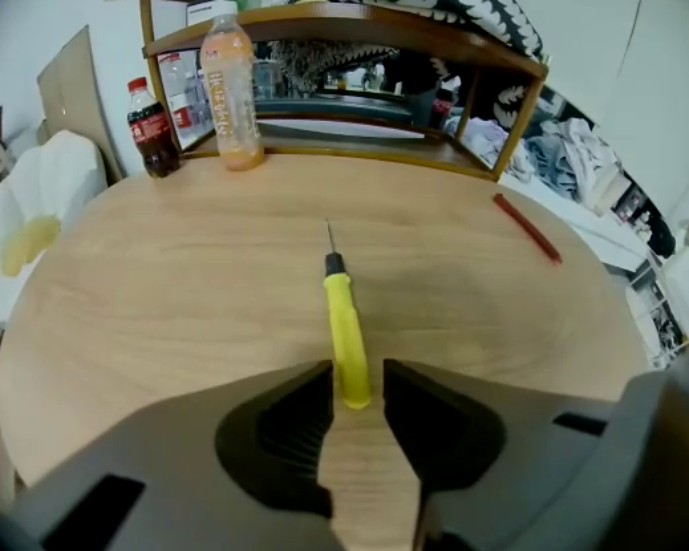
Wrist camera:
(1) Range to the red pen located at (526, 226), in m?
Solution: 0.222 meters
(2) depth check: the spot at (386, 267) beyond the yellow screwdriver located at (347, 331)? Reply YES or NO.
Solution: YES
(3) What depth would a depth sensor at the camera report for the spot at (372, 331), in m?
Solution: 0.135 meters
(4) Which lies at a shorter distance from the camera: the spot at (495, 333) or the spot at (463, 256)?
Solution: the spot at (495, 333)
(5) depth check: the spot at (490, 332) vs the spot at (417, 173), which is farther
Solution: the spot at (417, 173)
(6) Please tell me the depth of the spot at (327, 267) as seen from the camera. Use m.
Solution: 0.158 meters
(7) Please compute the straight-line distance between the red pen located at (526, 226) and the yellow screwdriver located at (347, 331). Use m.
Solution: 0.299 meters
